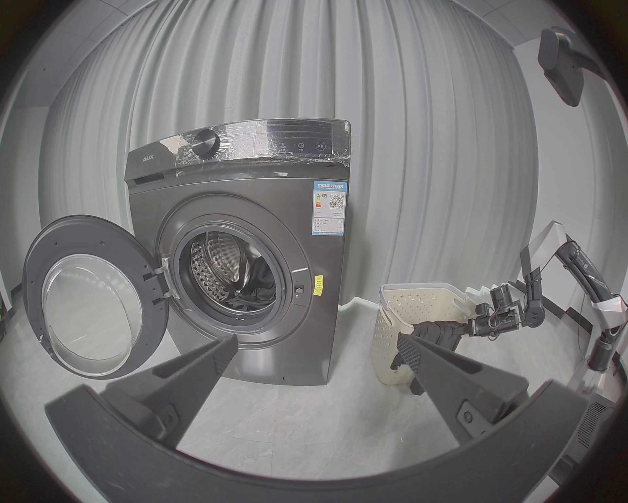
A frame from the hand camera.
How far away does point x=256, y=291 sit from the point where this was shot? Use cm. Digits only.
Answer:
73.7
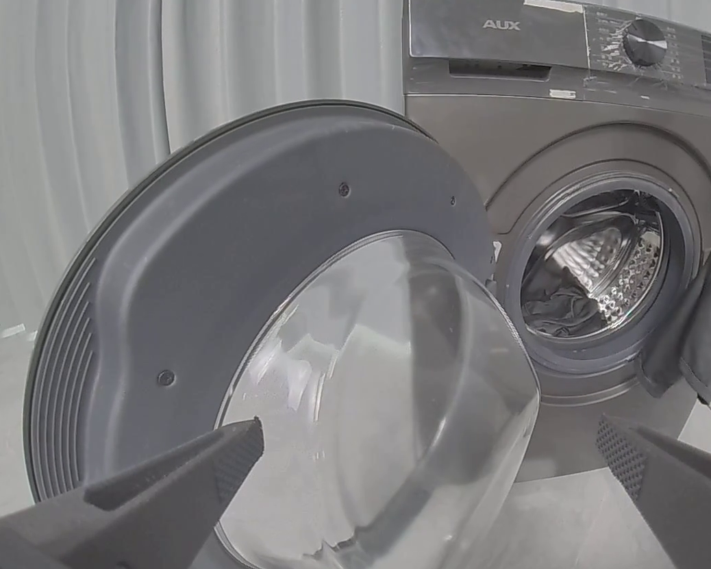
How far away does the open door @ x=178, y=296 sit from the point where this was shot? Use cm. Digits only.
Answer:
14.7
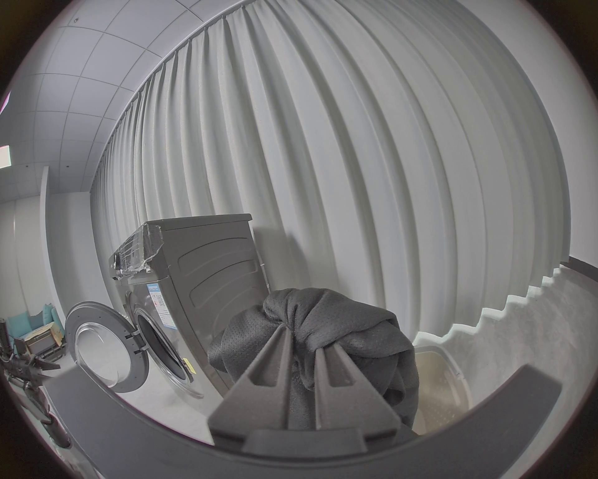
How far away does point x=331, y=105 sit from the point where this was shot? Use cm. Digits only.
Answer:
59.9
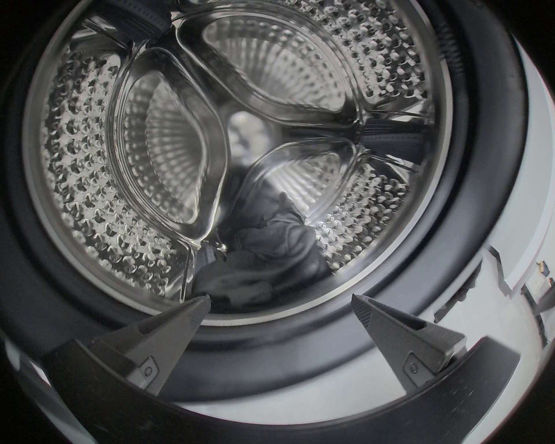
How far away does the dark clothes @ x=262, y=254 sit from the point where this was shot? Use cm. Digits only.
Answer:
29.1
